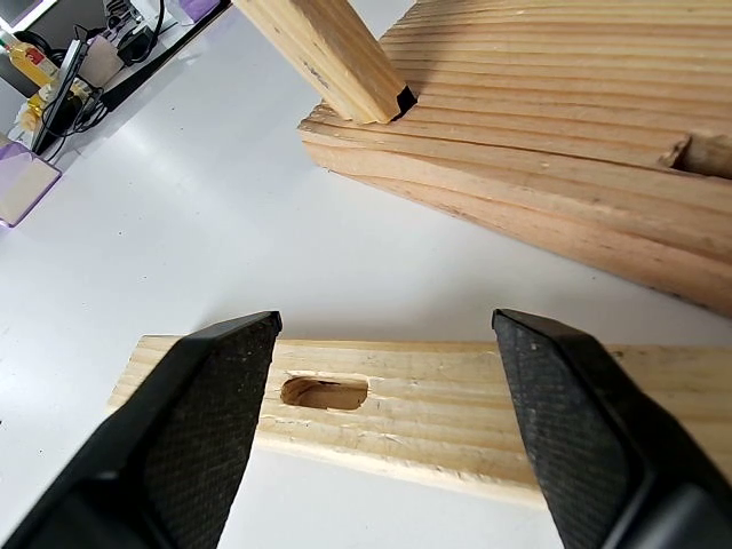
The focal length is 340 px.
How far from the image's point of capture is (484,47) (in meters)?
0.165

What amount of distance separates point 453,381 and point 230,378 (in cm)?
6.3

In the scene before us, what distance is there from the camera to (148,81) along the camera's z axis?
0.522 m

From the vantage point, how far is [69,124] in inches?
23.00

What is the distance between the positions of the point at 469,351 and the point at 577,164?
2.72 inches

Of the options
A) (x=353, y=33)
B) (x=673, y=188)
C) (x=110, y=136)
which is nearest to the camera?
(x=673, y=188)

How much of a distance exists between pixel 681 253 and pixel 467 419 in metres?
0.073

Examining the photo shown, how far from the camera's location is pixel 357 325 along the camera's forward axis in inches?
5.51

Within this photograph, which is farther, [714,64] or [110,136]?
[110,136]

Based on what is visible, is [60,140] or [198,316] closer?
[198,316]

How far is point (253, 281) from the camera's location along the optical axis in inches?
7.21

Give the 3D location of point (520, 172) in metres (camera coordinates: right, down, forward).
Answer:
(0.049, -0.042, 0.119)

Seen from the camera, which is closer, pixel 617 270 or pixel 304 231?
pixel 617 270

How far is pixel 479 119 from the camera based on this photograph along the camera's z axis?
0.465 ft

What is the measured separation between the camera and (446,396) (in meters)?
0.103

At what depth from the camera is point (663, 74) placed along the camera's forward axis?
0.114 meters

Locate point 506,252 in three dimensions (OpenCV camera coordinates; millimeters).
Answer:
(50, -17, 133)

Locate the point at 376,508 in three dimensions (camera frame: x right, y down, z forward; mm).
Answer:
(0, 63, 104)

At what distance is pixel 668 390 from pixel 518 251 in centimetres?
6.6

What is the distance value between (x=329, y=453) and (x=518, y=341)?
7.0cm

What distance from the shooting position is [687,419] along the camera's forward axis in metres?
0.075

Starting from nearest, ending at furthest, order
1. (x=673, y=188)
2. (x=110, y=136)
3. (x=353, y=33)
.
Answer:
1. (x=673, y=188)
2. (x=353, y=33)
3. (x=110, y=136)

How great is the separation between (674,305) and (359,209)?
0.437 feet
